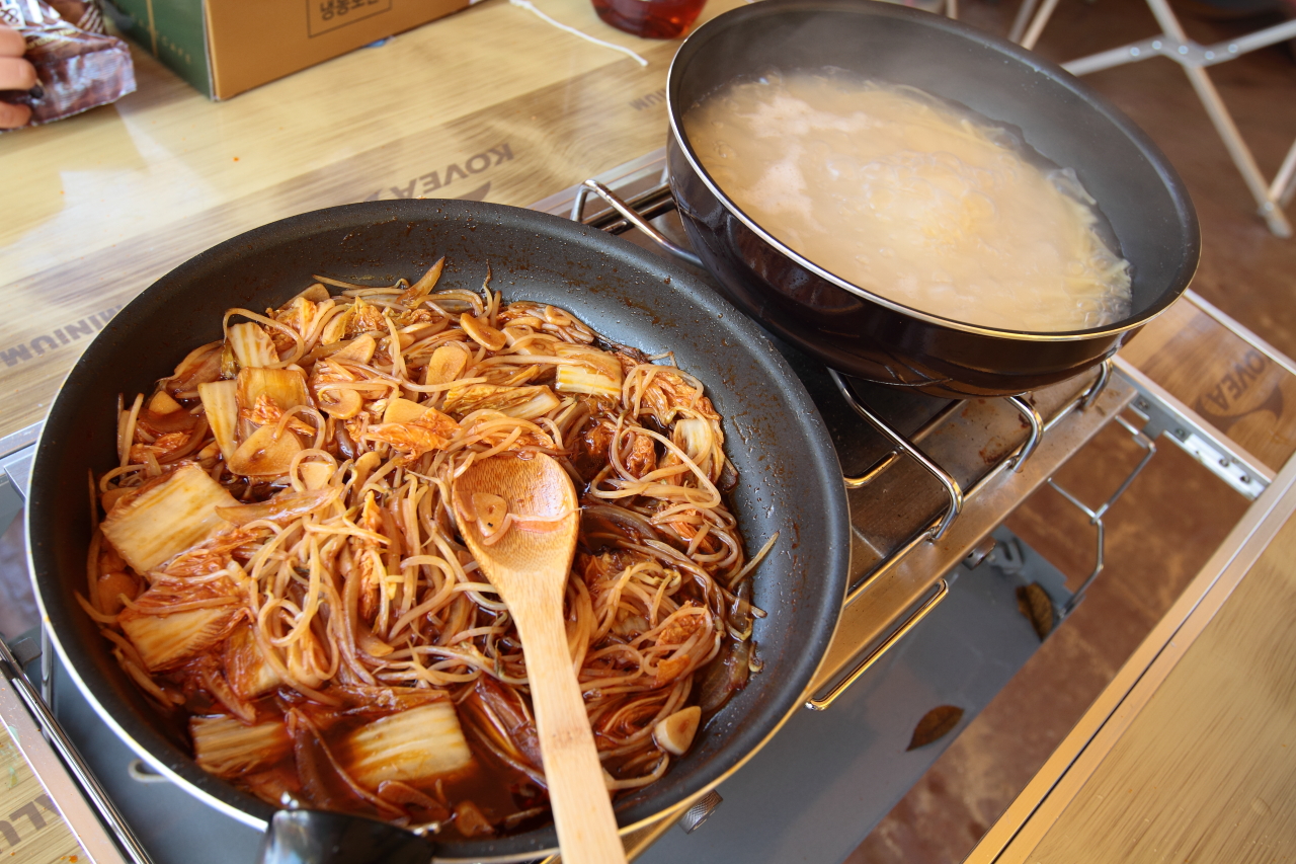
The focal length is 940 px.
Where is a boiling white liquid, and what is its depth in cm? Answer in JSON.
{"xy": [910, 202], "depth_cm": 39.8}
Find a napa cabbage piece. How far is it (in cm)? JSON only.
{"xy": [166, 517], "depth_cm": 30.8}
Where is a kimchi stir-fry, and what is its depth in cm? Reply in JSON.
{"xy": [380, 573], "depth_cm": 31.7}
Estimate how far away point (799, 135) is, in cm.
42.2
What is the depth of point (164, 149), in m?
0.451
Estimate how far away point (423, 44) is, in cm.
53.9
